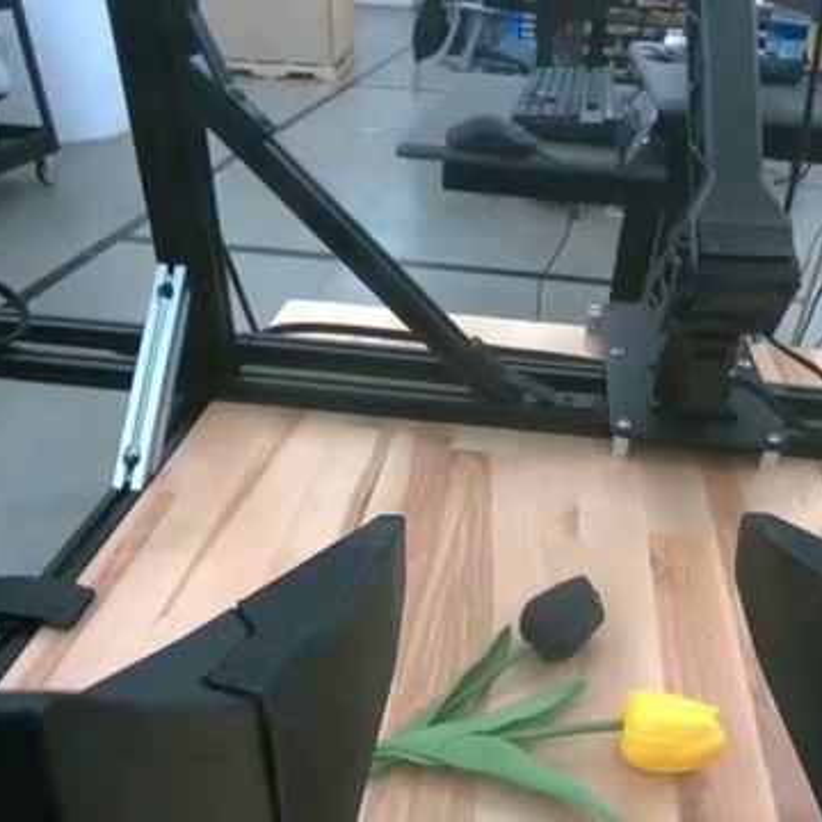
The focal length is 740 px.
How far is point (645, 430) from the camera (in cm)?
51.9
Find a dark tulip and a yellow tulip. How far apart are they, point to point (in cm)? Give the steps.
Dark tulip: at (565, 615), depth ≈ 37.2 cm
Yellow tulip: at (670, 731), depth ≈ 31.9 cm
Offset in the image plane ≈ 5.5 cm
Depth offset = 37.2 − 31.9 = 5.3 cm
Distance = √(offset in the image plane² + depth offset²) = √(5.5² + 5.3²) = 7.6 cm
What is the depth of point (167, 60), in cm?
42.6
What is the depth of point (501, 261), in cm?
296.7
